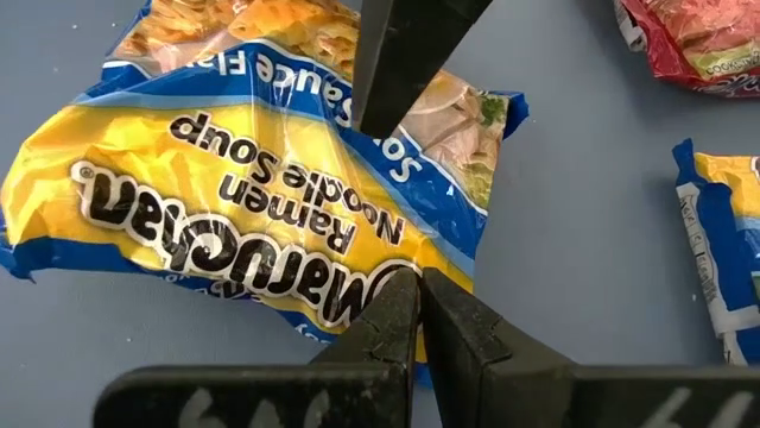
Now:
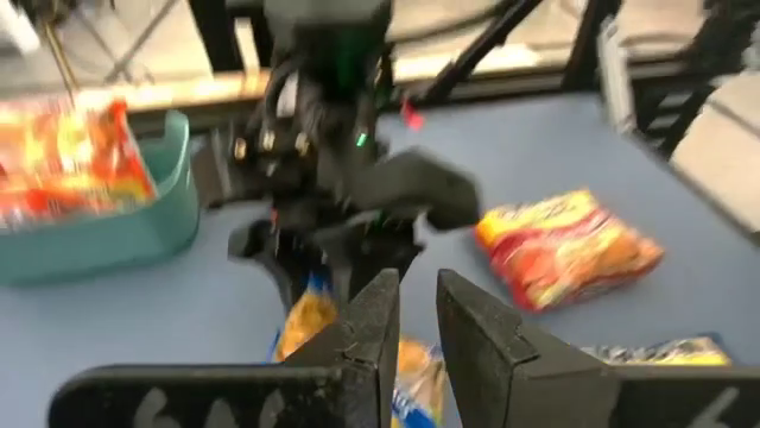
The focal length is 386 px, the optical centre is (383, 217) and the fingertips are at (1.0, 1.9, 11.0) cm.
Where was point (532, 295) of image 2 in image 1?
[697, 59]
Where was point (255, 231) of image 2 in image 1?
out of view
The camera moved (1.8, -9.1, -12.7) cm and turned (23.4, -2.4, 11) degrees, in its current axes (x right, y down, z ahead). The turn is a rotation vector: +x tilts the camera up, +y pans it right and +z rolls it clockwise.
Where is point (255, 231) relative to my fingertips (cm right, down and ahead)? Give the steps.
Match in image 1: out of view, so can't triangulate
Depth ≈ 25.4 cm
Right of the camera = (x - centre x) * depth / focal length = (255 - 383) * 25.4 / 386 = -8.4 cm
Down from the camera = (y - centre y) * depth / focal length = (231 - 217) * 25.4 / 386 = 0.9 cm
From the fingertips = (right, down, depth) - fingertips = (-8.4, 0.9, 25.4) - (1.0, 1.9, 11.0) = (-9.4, -1.0, 14.4) cm
Between the fingers? no
